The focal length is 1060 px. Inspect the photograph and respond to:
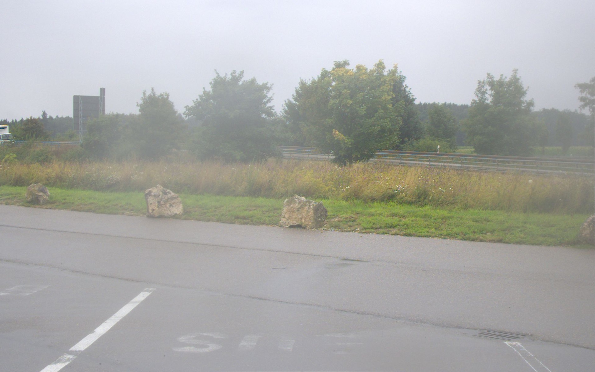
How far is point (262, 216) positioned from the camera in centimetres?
2211

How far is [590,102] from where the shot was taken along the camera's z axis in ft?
213

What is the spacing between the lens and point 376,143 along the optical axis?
5559 cm

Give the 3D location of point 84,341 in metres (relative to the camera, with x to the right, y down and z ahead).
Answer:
(-1.82, 1.36, 9.15)

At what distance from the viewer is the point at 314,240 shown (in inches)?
711

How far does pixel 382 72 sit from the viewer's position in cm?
5723

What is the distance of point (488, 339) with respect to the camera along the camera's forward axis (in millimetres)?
9388

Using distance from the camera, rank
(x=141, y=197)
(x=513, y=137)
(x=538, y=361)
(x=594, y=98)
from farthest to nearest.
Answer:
(x=513, y=137), (x=594, y=98), (x=141, y=197), (x=538, y=361)

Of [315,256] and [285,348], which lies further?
[315,256]

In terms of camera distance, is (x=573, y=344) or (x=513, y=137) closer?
(x=573, y=344)

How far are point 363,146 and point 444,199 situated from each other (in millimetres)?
34389

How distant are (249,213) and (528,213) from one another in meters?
5.89

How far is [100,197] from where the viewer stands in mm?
28035

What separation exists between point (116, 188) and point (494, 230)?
47.6ft

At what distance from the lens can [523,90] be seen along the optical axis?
7978 centimetres

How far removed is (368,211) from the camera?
2142cm

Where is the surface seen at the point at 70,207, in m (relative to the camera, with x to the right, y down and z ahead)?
(-5.66, 0.63, 26.68)

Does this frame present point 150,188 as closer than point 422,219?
No

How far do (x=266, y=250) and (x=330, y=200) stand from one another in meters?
6.96

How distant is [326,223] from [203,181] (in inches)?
362

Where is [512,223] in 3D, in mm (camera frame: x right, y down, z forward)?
(3816, 725, 18658)

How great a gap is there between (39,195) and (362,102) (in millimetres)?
29388

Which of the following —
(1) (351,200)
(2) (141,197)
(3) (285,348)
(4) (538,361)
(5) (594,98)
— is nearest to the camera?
(4) (538,361)
